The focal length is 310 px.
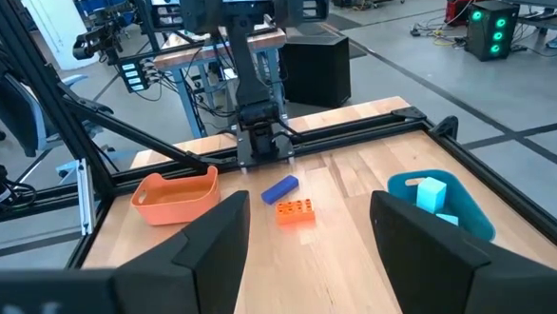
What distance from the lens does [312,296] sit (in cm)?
41.2

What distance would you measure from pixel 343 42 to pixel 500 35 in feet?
6.019

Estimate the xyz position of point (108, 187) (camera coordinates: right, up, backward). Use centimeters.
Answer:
(-37.1, -6.7, -66.9)

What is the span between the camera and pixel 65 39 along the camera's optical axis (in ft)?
14.066

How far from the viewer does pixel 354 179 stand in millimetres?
596

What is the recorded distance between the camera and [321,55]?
2.450 meters

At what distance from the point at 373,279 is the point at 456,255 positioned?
1.297ft

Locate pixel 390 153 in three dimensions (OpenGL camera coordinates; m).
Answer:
(0.238, 0.007, -0.646)

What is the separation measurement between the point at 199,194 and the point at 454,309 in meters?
0.591

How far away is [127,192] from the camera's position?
0.680 metres

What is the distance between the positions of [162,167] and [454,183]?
0.589m

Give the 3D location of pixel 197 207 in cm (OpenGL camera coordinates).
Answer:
(-14.5, -9.0, -54.6)

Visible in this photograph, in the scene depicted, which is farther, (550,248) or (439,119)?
(439,119)

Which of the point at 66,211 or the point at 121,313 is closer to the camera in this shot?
the point at 121,313

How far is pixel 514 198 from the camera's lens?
1.555 feet

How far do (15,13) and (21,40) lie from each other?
0.132 feet

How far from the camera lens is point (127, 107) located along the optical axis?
3206 millimetres

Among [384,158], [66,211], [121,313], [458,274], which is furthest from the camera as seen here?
[66,211]

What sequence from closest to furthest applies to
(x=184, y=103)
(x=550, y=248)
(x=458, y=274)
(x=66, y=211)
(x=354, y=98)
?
(x=458, y=274) → (x=550, y=248) → (x=66, y=211) → (x=184, y=103) → (x=354, y=98)

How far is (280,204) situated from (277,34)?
57.76 inches

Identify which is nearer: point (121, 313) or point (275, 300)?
point (121, 313)

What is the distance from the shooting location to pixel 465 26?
4088 millimetres

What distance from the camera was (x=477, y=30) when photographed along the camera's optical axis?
3189 mm
